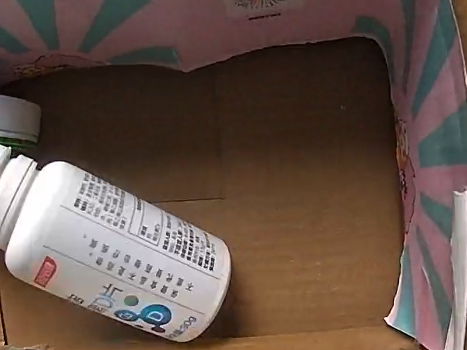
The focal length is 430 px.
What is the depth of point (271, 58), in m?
0.186
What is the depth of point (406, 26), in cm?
13.8
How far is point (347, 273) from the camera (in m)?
0.192
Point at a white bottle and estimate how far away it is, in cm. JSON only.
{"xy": [108, 239], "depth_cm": 15.3}
